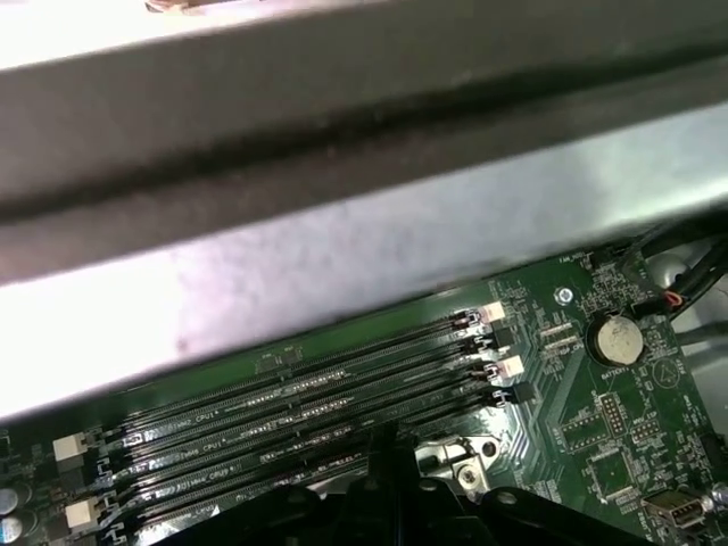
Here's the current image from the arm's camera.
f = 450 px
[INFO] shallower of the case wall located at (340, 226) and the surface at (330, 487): the case wall located at (340, 226)
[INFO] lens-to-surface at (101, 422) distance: 157 millimeters
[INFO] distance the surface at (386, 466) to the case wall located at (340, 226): 99 millimeters
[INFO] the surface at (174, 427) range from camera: 160 millimeters
